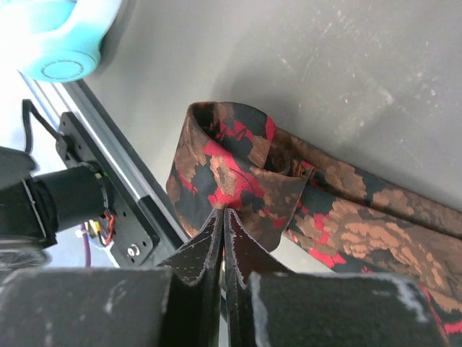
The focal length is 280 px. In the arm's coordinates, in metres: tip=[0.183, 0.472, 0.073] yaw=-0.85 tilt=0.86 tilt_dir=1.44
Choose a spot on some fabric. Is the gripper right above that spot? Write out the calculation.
Fabric: at (355, 220)
Spot straight below the gripper: (276, 187)
Gap right in the picture ≈ 0.055 m
Gap up in the picture ≈ -0.006 m
Picture right, in the arm's axes = (cos(yaw), sin(yaw)) = (cos(-0.85), sin(-0.85)) = (0.660, -0.751)
Picture up, in the arm's axes = (-sin(yaw), cos(yaw)) = (0.751, 0.660)
Move = gap right × picture right + gap up × picture up = 0.055 × (0.660, -0.751) + (-0.006) × (0.751, 0.660) = (0.032, -0.045) m
Goal = tip + move = (0.183, 0.472) + (0.032, -0.045) = (0.215, 0.427) m
Distance to move = √(0.032² + (-0.045)²) = 0.055 m
Lined up (within 0.02 m)? 0.055 ≥ 0.02, so no
